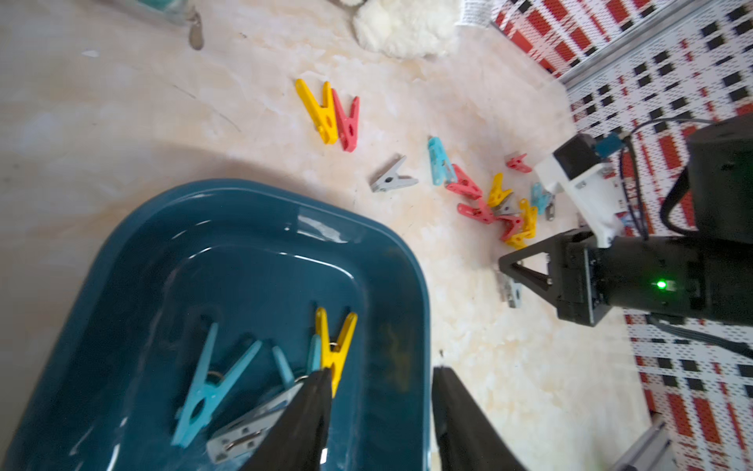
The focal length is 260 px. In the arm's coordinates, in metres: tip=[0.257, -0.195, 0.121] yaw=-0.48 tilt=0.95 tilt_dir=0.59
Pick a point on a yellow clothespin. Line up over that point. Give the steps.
Yellow clothespin: at (335, 349)
Where the gripper would land: (293, 356)
Gap right in the image ≈ 0.026 m
Gap up in the image ≈ 0.004 m
Image right, in the arm's axes = (cos(yaw), sin(yaw)) = (cos(-0.48), sin(-0.48)) = (0.887, -0.462)
Image up, in the arm's axes = (-sin(yaw), cos(yaw)) = (0.462, 0.887)
Move = gap right × image right + gap up × image up = 0.026 × (0.887, -0.462) + 0.004 × (0.462, 0.887) = (0.025, -0.008) m
Goal = tip + move = (0.257, -0.195) + (0.025, -0.008) = (0.282, -0.203) m
Length of the move = √(0.025² + (-0.008)²) = 0.026 m
Lined up to begin with (within 0.02 m)? 0.026 ≥ 0.02, so no
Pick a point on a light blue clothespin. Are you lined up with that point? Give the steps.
Light blue clothespin: at (200, 402)
Where the gripper would land: (293, 356)
Gap right in the image ≈ -0.051 m
Gap up in the image ≈ -0.020 m
Image right, in the arm's axes = (cos(yaw), sin(yaw)) = (cos(-0.48), sin(-0.48)) = (0.887, -0.462)
Image up, in the arm's axes = (-sin(yaw), cos(yaw)) = (0.462, 0.887)
Move = gap right × image right + gap up × image up = -0.051 × (0.887, -0.462) + (-0.020) × (0.462, 0.887) = (-0.054, 0.006) m
Goal = tip + move = (0.257, -0.195) + (-0.054, 0.006) = (0.203, -0.189) m
Length of the move = √((-0.054)² + 0.006²) = 0.054 m
Lined up (within 0.02 m)? 0.054 ≥ 0.02, so no
